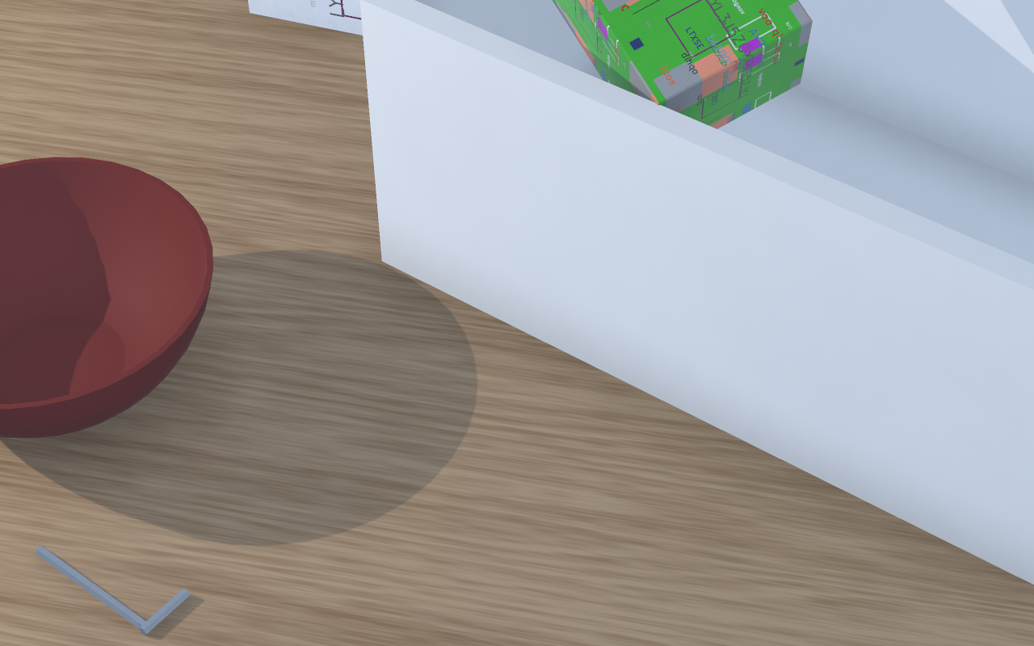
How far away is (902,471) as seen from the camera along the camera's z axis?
0.934 metres

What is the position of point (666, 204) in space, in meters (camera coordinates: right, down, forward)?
(0.067, -0.053, 0.919)

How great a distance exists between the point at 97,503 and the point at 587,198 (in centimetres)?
27.2

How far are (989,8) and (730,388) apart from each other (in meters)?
0.256

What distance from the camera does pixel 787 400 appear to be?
952mm

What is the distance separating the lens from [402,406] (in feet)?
3.311

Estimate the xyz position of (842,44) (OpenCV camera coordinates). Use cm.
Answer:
(18.0, -15.4, 113.4)

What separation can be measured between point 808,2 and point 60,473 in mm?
477

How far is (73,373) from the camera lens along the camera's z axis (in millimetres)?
1022

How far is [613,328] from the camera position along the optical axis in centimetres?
99.8

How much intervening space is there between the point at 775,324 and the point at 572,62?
0.274 m

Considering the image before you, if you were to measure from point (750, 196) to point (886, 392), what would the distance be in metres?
0.109

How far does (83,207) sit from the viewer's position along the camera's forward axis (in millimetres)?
1054

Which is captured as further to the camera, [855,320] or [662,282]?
[662,282]

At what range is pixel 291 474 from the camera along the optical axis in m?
0.980

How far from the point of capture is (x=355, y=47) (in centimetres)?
120.9

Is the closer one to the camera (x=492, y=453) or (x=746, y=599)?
(x=746, y=599)

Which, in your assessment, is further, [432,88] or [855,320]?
[432,88]

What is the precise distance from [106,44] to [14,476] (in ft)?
1.096

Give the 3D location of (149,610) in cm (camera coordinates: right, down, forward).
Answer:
(-16.6, 12.9, 92.5)

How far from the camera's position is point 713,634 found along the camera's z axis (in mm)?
911
